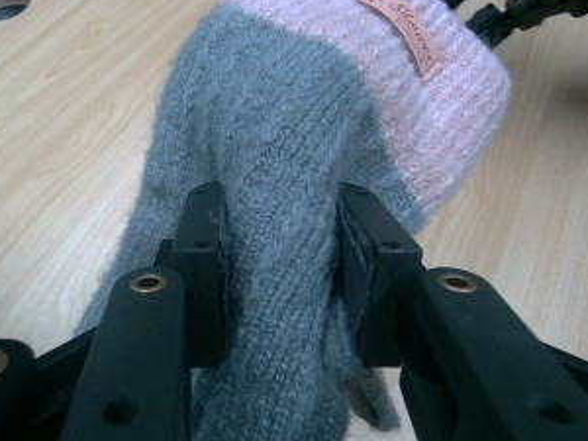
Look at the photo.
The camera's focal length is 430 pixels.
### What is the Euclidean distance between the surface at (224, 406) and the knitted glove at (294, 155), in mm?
roughly 50 millimetres

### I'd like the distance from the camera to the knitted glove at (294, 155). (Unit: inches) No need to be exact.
roughly 3 inches

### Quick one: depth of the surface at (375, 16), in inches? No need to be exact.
roughly 4 inches

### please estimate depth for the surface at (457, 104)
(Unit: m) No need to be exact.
roughly 0.10 metres

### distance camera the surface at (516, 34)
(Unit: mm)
roughly 375 millimetres

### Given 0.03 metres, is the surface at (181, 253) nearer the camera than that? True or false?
false

